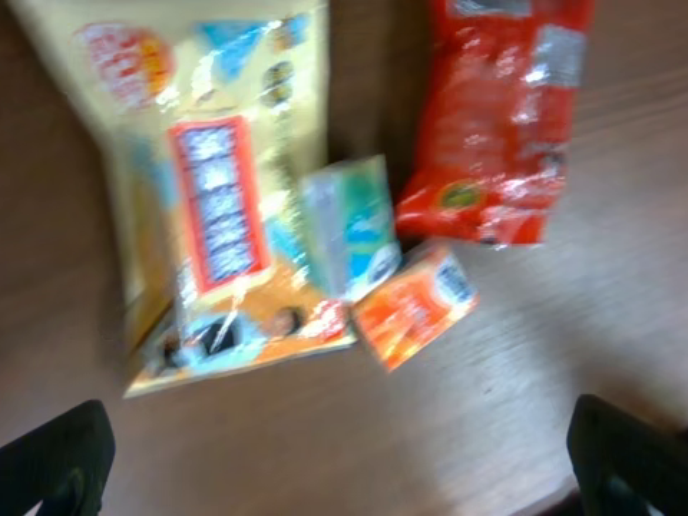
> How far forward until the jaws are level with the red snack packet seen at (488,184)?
8.0 in
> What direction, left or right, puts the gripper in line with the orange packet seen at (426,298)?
right
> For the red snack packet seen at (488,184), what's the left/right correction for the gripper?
right 3.5 in
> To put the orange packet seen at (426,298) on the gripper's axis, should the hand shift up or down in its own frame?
down
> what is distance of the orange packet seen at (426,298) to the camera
11.5 in
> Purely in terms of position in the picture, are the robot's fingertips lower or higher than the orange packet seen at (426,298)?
lower
